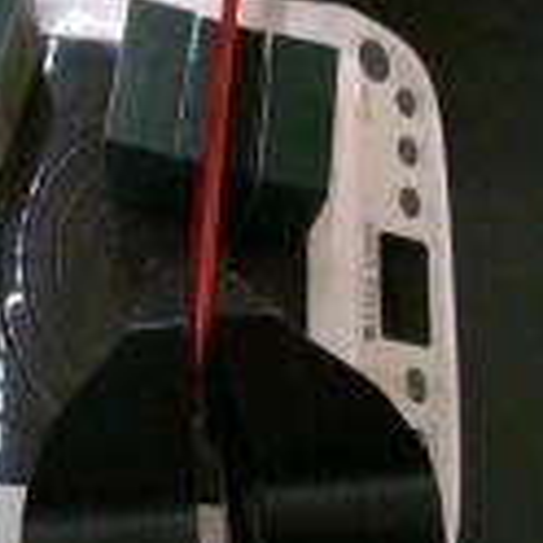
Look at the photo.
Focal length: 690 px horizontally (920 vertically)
<question>Identify whichever of the surface at (x=378, y=98) and the white board at (x=6, y=387) lies farther from the camera.</question>
<answer>surface at (x=378, y=98)</answer>
<question>Identify whichever of the surface at (x=523, y=32) and the surface at (x=383, y=181) lies farther from the camera.</question>
<answer>surface at (x=523, y=32)</answer>
<question>Identify whichever of the surface at (x=63, y=98) and the surface at (x=505, y=278) lies farther from the camera.</question>
<answer>surface at (x=505, y=278)</answer>
<question>The surface at (x=488, y=177): less than 41 centimetres from camera?</question>
<answer>Yes</answer>
<question>Tell me the distance between the camera and the surface at (x=461, y=313). [centimetres] Leave out the unit.</question>
<answer>26.2</answer>
<question>Report the point-to-point distance between the surface at (x=63, y=98) and the white board at (x=6, y=387). [centimetres] Leave out the unit.</question>
<answer>7.7</answer>
